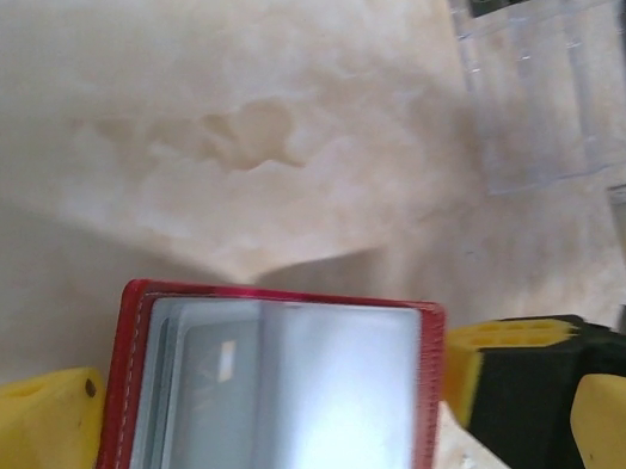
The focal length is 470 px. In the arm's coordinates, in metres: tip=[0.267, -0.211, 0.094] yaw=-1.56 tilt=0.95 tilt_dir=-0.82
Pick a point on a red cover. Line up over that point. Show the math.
Red cover: at (124, 381)
Going straight down, the gripper lands at: (194, 359)
Error right in the image ≈ -0.016 m
Error up in the image ≈ -0.005 m
Image right, in the arm's axes = (cos(yaw), sin(yaw)) = (cos(-1.56), sin(-1.56)) = (0.011, -1.000)
Image up, in the arm's axes = (-sin(yaw), cos(yaw)) = (1.000, 0.011)
Move = error right · image right + error up · image up = -0.016 · (0.011, -1.000) + (-0.005) · (1.000, 0.011) = (-0.005, 0.016) m
New position = tip + move = (0.267, -0.211) + (-0.005, 0.016) = (0.262, -0.195) m
Distance to move = √((-0.005)² + 0.016²) = 0.017 m
Lined up before moving (within 0.02 m)? 0.017 < 0.02, so yes
